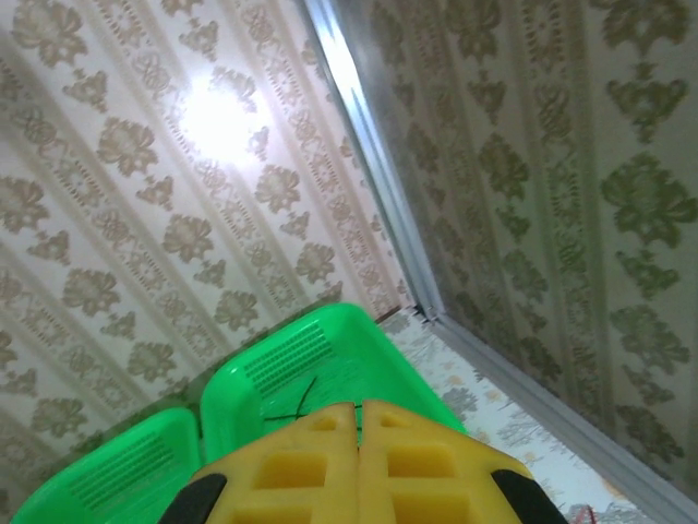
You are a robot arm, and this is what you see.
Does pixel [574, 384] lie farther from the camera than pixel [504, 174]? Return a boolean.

true

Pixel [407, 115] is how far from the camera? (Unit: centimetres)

51.2cm

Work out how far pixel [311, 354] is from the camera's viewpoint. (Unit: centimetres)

68.1cm

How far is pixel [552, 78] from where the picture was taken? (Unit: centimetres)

30.3cm

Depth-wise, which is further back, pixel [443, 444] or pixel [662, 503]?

pixel [662, 503]

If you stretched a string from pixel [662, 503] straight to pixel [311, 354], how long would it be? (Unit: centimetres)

46.6cm

